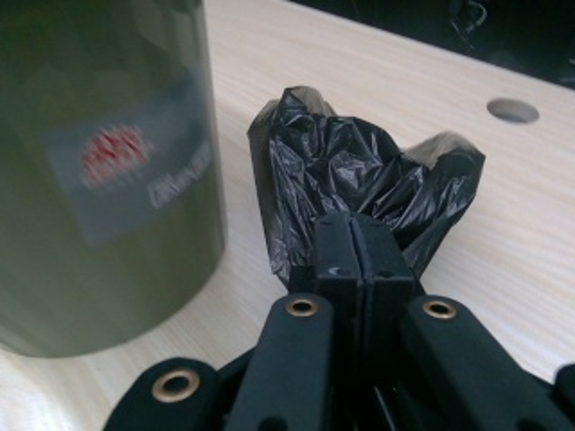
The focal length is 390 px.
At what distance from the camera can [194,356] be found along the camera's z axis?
8.42 inches

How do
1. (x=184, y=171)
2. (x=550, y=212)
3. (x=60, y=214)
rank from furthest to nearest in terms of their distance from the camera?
(x=550, y=212)
(x=184, y=171)
(x=60, y=214)

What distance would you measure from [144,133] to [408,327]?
0.395 ft

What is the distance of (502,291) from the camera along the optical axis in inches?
9.11

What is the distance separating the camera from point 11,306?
16.9cm

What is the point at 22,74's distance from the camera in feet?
0.359

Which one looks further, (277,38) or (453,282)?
(277,38)

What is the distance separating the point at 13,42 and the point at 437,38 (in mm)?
1737

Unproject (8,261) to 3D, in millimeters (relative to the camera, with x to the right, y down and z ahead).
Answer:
(-103, 17, 149)

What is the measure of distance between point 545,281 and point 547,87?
28.0 cm

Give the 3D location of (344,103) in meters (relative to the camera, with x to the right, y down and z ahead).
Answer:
(0.059, -0.115, 0.397)

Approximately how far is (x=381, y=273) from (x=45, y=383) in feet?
0.686

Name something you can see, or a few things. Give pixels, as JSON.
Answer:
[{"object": "bag", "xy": [360, 175]}]

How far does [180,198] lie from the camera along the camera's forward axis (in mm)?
182

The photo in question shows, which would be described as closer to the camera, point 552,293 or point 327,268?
point 327,268

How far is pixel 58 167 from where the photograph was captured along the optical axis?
0.133 metres

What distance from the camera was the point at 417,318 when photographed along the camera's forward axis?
6.5 centimetres

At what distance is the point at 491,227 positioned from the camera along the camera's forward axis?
0.269m
